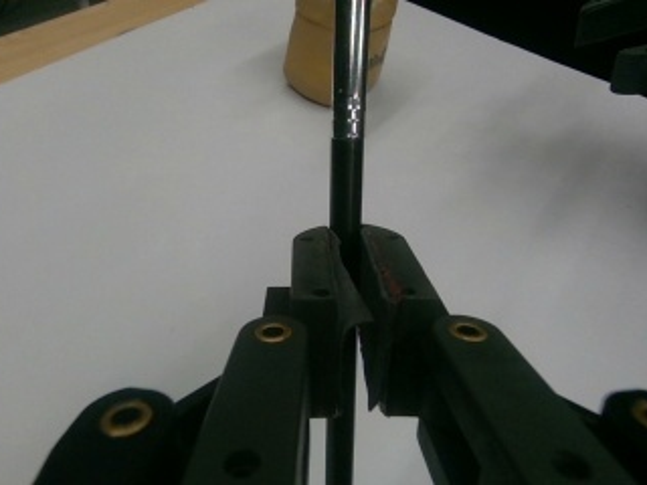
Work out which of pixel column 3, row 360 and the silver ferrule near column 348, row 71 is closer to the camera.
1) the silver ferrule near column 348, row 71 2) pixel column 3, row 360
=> 1
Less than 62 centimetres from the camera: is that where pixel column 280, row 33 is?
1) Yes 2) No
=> 1
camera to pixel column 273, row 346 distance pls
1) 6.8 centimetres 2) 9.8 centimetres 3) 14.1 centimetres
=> 1
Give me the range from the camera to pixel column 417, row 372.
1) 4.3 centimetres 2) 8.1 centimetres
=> 2
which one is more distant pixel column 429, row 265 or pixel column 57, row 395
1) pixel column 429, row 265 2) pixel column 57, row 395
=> 1
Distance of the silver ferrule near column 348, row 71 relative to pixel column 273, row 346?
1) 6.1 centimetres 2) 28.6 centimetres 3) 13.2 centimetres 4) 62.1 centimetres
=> 1
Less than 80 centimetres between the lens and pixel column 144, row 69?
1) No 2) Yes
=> 2
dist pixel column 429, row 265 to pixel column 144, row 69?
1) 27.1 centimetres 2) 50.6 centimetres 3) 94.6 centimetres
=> 1
